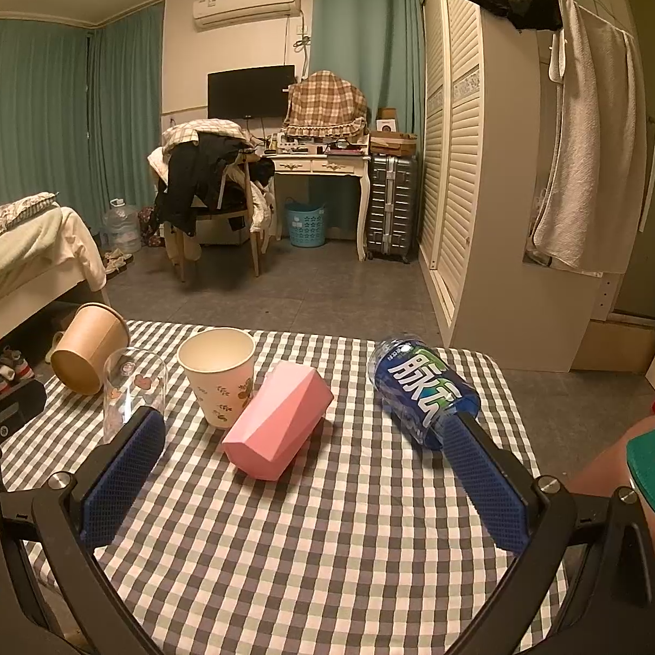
which way does the pink box seen at (283, 414) need to move to get to the blue bottle-shaped container seen at (418, 387)? left or right?
Answer: right
Horizontally in the photo, is the path from the blue bottle-shaped container seen at (418, 387) to the floral paper cup seen at (219, 375) to the right or to the left?
Answer: left
Can you confirm whether the pink box seen at (283, 414) is narrower than 1 in? Write 1 for yes and 0 for no.
Answer: 0
